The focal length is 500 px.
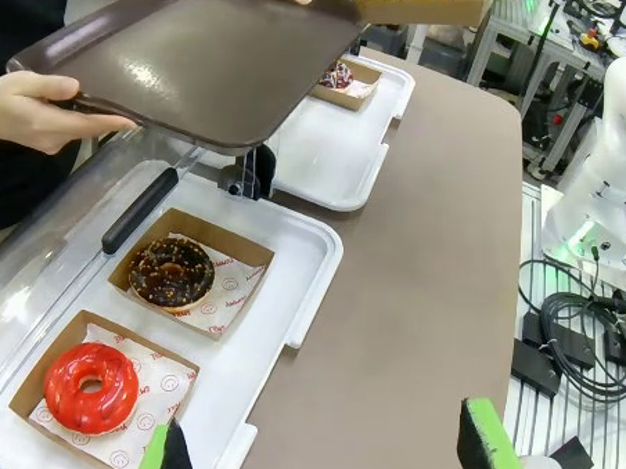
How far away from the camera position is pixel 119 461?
40.0 centimetres

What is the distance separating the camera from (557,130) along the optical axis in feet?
8.458

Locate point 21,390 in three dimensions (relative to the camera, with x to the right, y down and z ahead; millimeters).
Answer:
(-272, 143, 397)

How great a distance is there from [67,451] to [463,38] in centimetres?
323.8

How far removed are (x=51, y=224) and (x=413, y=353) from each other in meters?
0.402

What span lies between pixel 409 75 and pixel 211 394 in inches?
29.39

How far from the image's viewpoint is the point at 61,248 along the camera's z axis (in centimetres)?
32.7

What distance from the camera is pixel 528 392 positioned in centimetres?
71.3

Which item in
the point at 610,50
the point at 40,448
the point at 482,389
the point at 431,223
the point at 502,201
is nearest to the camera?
the point at 40,448

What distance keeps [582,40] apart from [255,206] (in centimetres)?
235.1

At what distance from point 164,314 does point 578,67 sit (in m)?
2.332

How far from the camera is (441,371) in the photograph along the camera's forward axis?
54.4 cm

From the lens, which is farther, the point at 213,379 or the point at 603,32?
the point at 603,32

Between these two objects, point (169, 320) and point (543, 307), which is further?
point (543, 307)

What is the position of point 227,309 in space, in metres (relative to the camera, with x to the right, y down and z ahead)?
(-0.092, 0.081, 0.533)

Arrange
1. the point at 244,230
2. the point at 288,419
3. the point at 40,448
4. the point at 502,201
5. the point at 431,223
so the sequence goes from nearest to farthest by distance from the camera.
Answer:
the point at 40,448, the point at 288,419, the point at 244,230, the point at 431,223, the point at 502,201

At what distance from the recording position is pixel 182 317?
50.9cm

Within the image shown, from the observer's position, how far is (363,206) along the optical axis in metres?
0.701

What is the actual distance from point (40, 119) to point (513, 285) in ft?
1.984

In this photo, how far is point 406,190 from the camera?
2.454 feet

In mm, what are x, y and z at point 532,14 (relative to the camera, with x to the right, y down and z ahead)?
(1233, -1242, 2445)

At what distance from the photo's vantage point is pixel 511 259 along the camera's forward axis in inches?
27.31

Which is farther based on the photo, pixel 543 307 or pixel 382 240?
pixel 543 307
